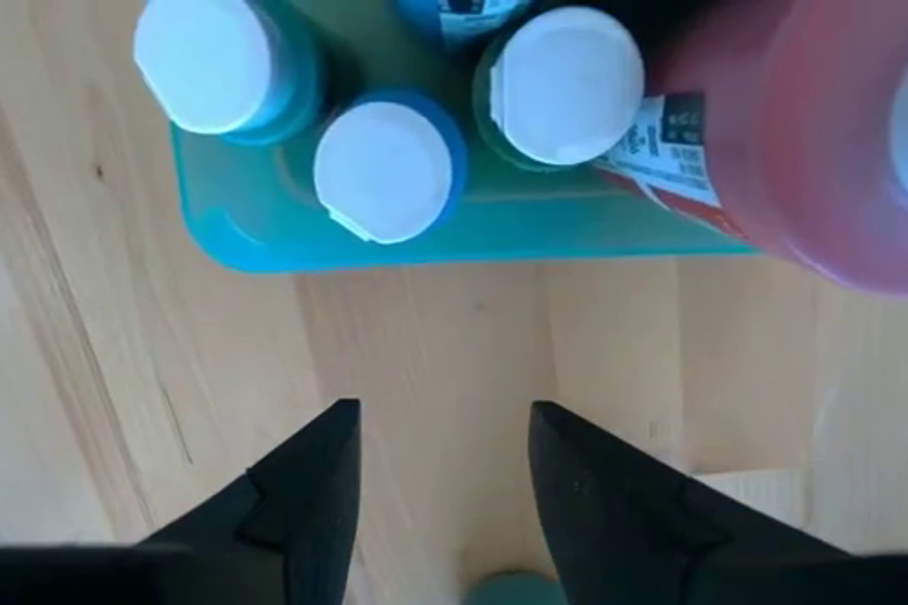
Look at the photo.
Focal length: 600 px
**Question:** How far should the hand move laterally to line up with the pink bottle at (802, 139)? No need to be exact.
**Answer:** right: 4 centimeters

